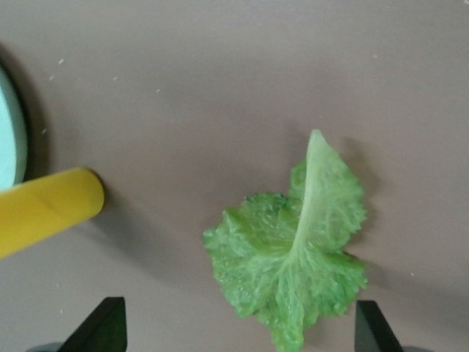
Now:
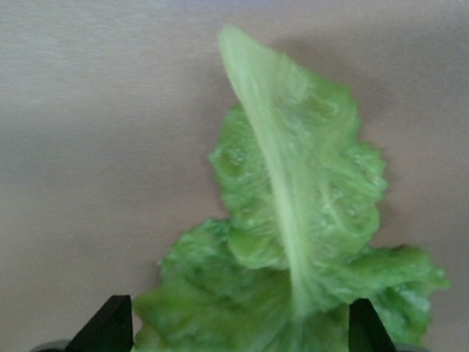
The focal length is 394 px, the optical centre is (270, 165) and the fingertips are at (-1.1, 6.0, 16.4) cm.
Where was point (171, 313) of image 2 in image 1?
[236, 223]
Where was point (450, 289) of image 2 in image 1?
[367, 291]
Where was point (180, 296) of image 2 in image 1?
[244, 218]
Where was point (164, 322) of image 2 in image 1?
[232, 225]
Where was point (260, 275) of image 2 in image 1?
[283, 232]
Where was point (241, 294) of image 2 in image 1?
[270, 235]
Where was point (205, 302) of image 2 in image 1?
[253, 228]
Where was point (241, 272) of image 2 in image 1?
[276, 226]
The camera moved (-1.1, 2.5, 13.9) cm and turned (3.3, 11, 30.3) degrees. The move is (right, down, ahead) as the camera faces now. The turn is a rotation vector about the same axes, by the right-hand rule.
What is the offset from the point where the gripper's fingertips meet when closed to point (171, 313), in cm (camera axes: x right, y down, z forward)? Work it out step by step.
In image 1: (236, 223)
Lens distortion: small, but the point shifts too little to triangulate reliably
Depth ≈ 14.5 cm
Right of the camera = (x - centre x) × depth / focal length = (171 - 270) × 14.5 / 394 = -3.6 cm
Down from the camera = (y - centre y) × depth / focal length = (313 - 165) × 14.5 / 394 = 5.4 cm
Offset = (right, down, depth) - fingertips = (-3.6, 5.4, 14.5) - (-1.1, 6.0, 16.4) = (-2.5, -0.6, -1.9) cm
Between the fingers? maybe
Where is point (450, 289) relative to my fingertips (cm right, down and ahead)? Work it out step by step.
In image 1: (367, 291)
Lens distortion: small
Corrected for the turn = (367, 291) rotated by (-3.3, -11, -30.3) degrees = (348, 264)
Shift in x = 348 - 450 = -102 px
Pixels from centre = 348 - 270 = 78 px
Depth = (focal length × move right - pixels from centre × move ahead) / shift = (394 × (-1.1) - 78 × 13.9) / (-102) = (-433.4 - 1084.2) / (-102) = -1517.6 / (-102) = 14.9 cm
Right of the camera = (x - centre x) × depth / focal length = (450 - 270) × 14.9 / 394 = 6.8 cm
Down from the camera = (y - centre y) × depth / focal length = (289 - 165) × 14.9 / 394 = 4.7 cm
Offset = (right, down, depth) - fingertips = (6.8, 4.7, 14.9) - (-1.1, 6.0, 16.4) = (7.9, -1.3, -1.5) cm
Between the fingers? no
